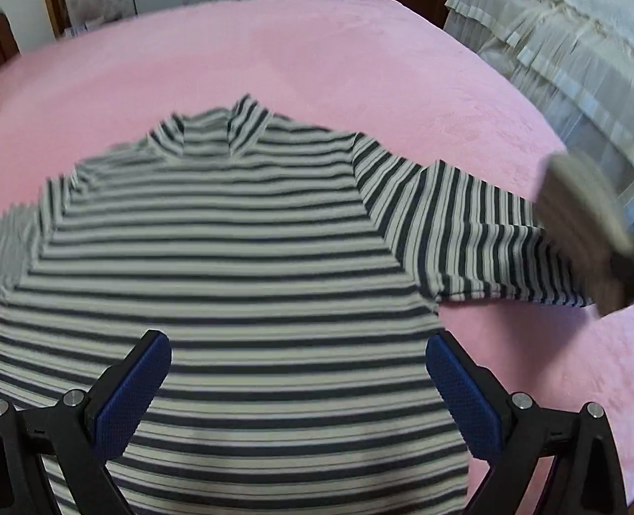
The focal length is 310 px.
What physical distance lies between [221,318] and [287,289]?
57 mm

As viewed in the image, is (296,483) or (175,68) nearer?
(296,483)

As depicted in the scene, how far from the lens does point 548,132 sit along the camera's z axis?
1.514ft

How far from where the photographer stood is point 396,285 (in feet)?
0.833

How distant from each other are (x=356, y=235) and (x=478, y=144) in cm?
27.9

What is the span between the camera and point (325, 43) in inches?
21.97

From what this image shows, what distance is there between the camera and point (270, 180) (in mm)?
308

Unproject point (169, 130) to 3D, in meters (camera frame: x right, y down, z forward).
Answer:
(-0.188, -0.163, 0.337)

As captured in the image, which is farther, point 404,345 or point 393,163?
point 393,163

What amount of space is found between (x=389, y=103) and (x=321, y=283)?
32.2 centimetres

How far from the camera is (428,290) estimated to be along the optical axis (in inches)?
10.02

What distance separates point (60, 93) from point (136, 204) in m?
0.541

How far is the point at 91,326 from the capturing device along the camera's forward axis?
0.203 metres

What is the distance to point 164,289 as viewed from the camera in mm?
233

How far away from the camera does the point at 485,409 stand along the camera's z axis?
0.073 meters

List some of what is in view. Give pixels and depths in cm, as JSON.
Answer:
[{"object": "pink bed", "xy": [322, 58], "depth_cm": 50.1}]

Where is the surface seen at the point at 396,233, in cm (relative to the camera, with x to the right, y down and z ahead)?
(7.6, -2.2, 28.3)

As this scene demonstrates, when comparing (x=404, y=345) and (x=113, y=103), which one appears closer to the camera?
(x=404, y=345)
